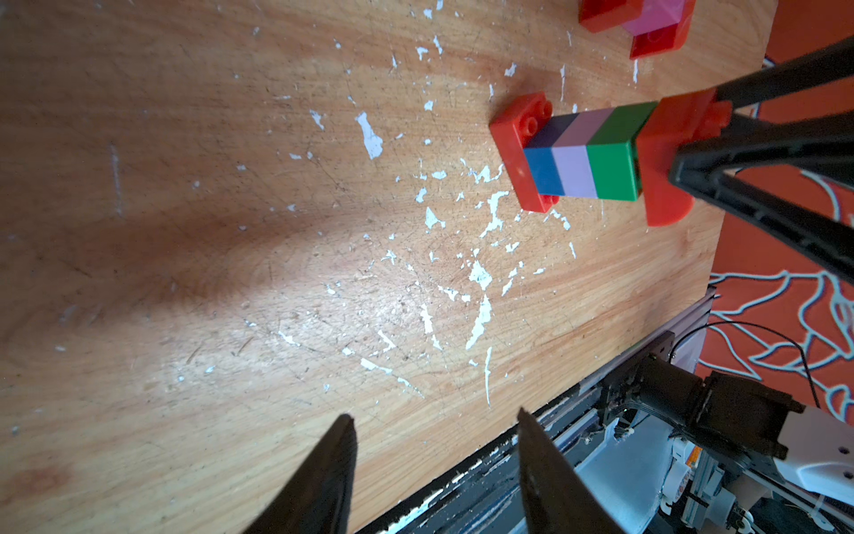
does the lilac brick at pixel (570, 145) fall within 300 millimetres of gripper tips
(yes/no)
Yes

